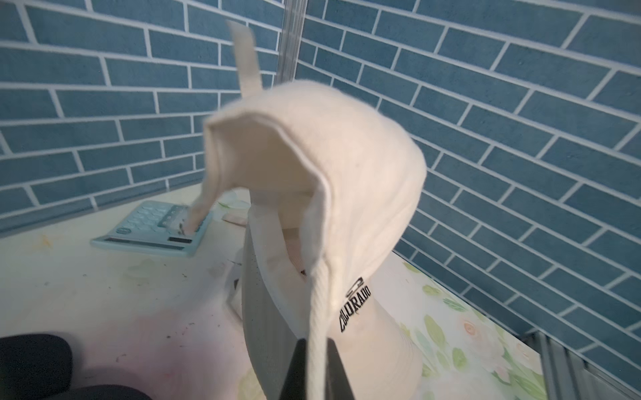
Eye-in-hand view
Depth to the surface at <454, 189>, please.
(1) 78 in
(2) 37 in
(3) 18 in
3
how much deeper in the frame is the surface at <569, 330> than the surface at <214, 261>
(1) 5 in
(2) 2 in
2
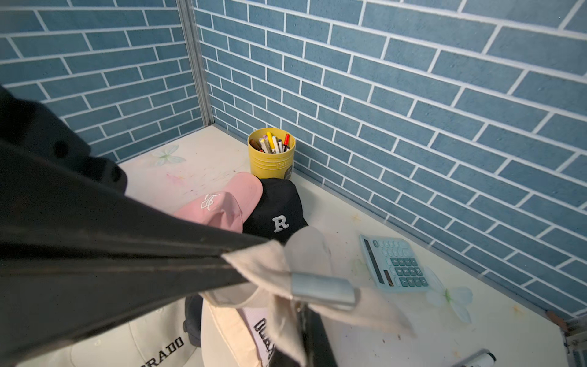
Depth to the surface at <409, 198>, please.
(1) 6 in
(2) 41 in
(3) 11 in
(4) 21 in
4
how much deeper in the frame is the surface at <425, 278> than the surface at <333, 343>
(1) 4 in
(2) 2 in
1
